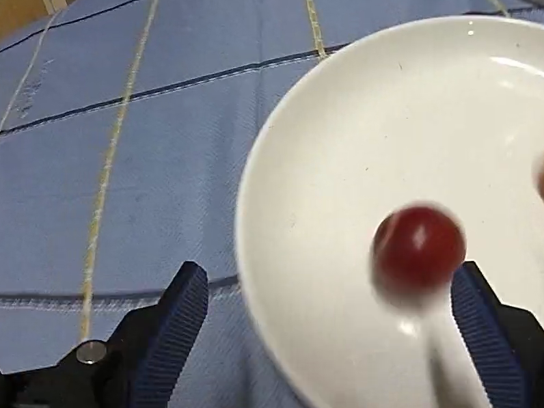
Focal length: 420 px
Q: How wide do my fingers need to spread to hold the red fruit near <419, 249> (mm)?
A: 36 mm
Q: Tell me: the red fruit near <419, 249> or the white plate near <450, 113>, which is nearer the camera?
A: The red fruit
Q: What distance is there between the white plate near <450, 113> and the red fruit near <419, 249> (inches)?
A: 4.4 in
